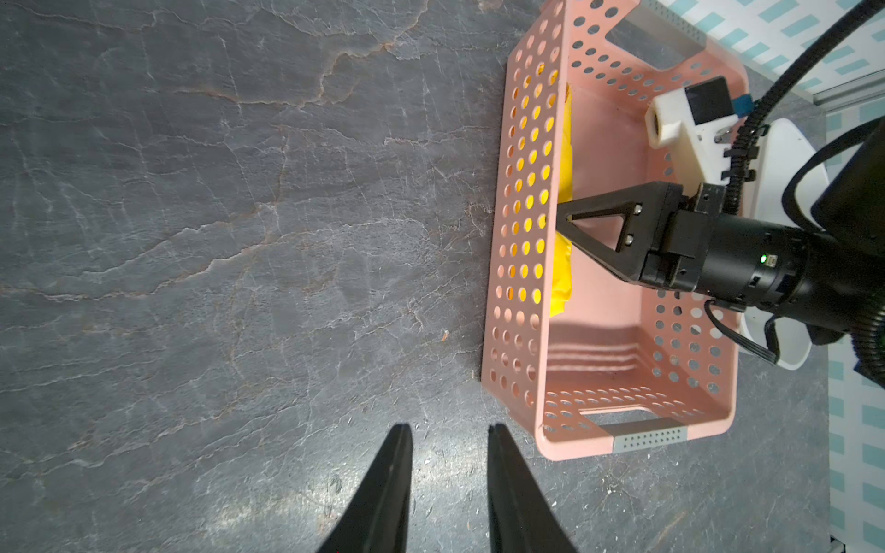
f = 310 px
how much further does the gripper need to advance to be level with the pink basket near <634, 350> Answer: About 19.5 centimetres, forward only.
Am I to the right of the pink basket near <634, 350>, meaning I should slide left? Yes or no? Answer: no
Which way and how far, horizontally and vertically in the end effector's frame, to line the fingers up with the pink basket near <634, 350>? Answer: Shift 20.3 centimetres to the right and 13.6 centimetres down.
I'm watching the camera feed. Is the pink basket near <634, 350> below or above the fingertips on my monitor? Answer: In the photo, the pink basket near <634, 350> is above the fingertips.
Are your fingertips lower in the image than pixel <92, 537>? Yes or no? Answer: No.
